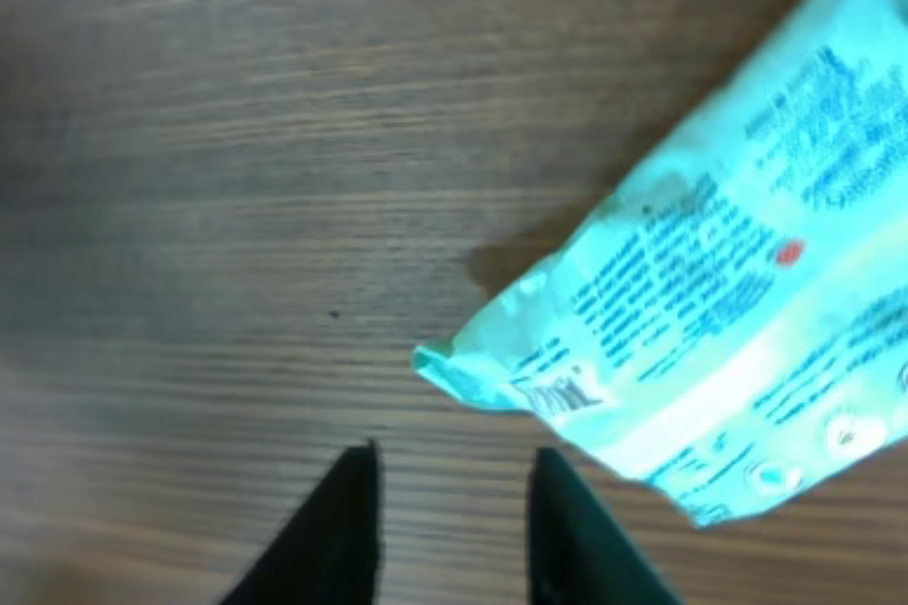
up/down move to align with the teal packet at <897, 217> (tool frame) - 2.0 cm up
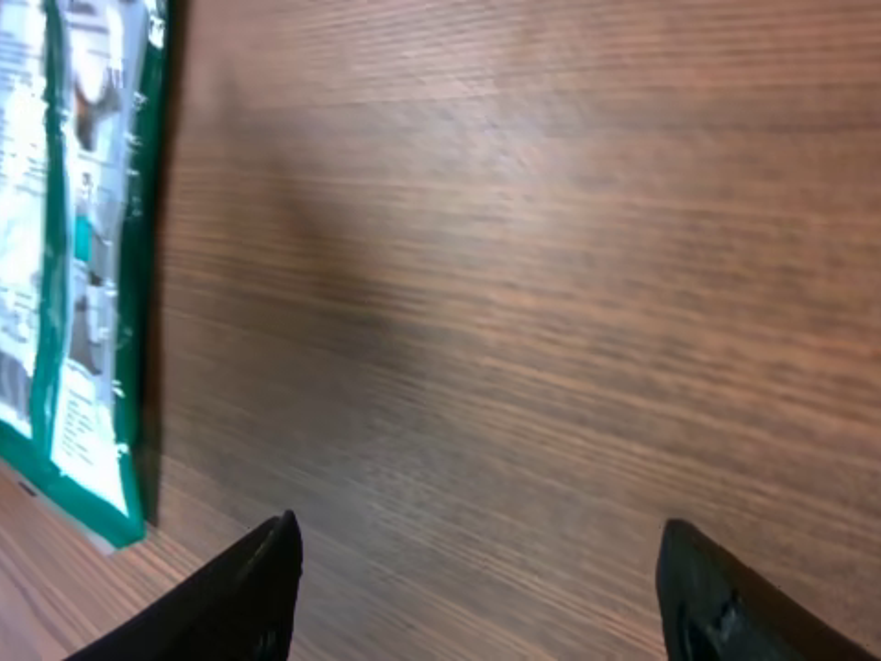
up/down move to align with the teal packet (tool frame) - 7.5 cm up
